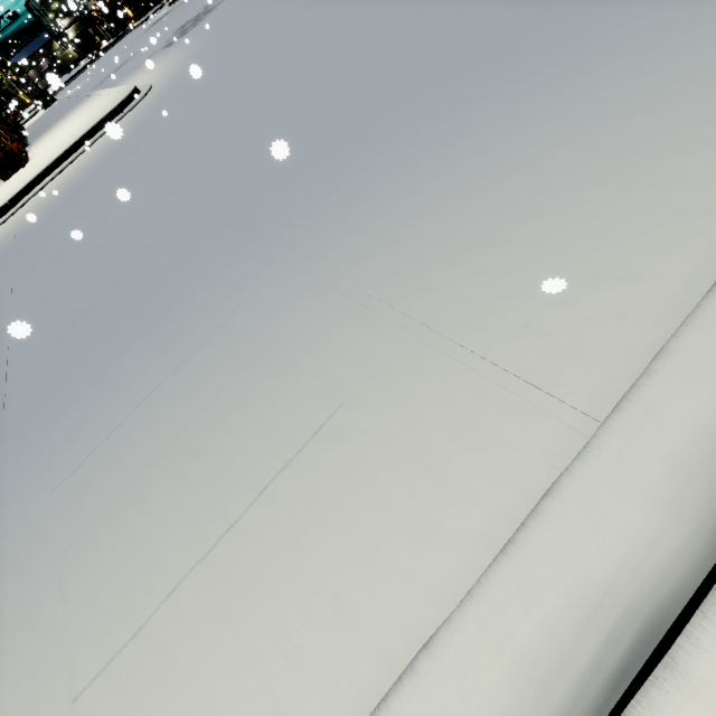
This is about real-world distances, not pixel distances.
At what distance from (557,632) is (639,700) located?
10.0 inches

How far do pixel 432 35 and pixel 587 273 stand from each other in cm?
381

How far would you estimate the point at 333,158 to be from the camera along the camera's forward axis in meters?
3.36

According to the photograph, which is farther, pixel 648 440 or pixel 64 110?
pixel 64 110

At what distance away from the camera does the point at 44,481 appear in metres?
2.69

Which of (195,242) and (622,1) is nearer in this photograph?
(622,1)

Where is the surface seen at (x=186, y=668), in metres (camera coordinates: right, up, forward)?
(-0.73, -1.32, 1.52)

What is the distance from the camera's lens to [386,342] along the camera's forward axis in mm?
1954

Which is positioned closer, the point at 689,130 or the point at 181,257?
the point at 689,130

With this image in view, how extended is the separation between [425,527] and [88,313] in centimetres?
434

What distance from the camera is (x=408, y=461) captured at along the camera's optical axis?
5.11ft

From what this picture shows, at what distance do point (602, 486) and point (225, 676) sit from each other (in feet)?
5.26

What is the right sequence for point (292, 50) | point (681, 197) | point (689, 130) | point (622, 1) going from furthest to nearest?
point (292, 50) → point (622, 1) → point (689, 130) → point (681, 197)

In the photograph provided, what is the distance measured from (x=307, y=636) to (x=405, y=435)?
0.87 m

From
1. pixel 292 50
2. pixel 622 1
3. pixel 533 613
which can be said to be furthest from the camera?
pixel 292 50

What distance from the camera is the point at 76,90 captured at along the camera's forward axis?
33.1m

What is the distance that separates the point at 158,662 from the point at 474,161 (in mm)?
3286

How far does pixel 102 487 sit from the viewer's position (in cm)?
236

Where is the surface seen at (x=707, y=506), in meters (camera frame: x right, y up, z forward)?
(1.01, -0.43, 1.03)

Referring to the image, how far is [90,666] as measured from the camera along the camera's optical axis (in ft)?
5.68

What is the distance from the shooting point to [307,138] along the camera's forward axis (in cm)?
388

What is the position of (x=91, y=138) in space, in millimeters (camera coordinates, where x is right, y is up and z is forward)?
(-8146, 6712, 10930)

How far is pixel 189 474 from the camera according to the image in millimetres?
2092
